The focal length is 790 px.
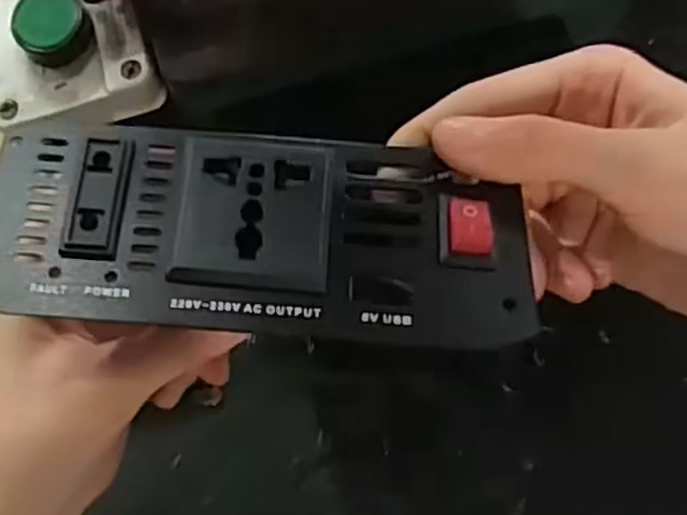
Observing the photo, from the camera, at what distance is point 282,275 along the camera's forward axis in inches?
7.85

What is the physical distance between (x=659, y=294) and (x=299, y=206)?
0.393 feet

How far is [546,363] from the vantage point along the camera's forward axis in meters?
0.323

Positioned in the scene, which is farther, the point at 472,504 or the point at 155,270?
the point at 472,504

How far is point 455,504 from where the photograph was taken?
0.311 meters

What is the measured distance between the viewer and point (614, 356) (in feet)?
1.066

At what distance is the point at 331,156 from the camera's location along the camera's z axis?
0.215 m

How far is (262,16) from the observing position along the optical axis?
0.943 ft

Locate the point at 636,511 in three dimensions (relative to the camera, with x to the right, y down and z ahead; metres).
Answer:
(0.112, 0.099, 0.316)

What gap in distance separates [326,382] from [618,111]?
15.3 cm

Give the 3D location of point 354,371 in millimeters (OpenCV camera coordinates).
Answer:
(3, 46, 319)

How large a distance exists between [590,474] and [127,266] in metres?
0.210

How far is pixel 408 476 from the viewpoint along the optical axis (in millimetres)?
313

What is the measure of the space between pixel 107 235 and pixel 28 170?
0.103 feet

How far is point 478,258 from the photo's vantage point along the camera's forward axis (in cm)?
20.7

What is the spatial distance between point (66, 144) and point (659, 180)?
0.512 feet

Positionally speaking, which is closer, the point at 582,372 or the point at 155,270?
the point at 155,270

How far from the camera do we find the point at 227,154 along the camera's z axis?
21.1 cm

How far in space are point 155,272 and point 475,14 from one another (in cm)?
16.3

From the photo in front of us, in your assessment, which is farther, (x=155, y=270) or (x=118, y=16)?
(x=118, y=16)

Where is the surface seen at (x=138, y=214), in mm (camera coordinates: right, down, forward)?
(-55, -11, 205)
